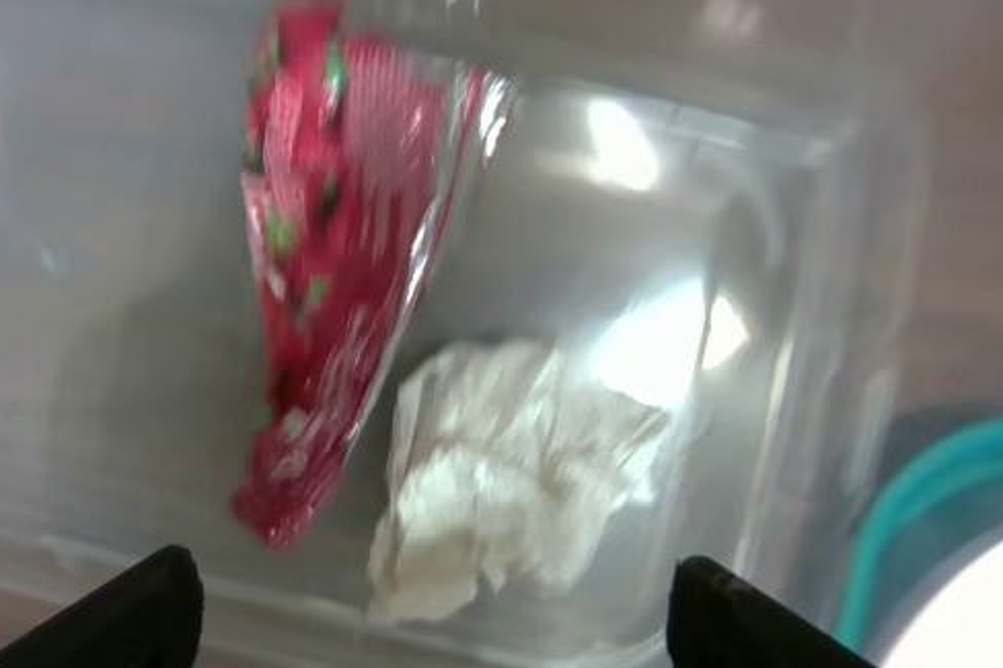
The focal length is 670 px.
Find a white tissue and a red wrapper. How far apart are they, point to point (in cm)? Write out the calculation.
White tissue: pixel (525, 447), depth ≈ 14.0 cm
Red wrapper: pixel (360, 122), depth ≈ 15.1 cm
Offset across the image ≈ 8.0 cm
Depth offset = 15.1 - 14.0 = 1.1 cm
Distance = √(offset across the image² + depth offset²) = √(8.0² + 1.1²) = 8.1 cm
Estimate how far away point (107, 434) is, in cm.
18.9
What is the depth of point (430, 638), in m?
0.185
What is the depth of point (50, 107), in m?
0.190
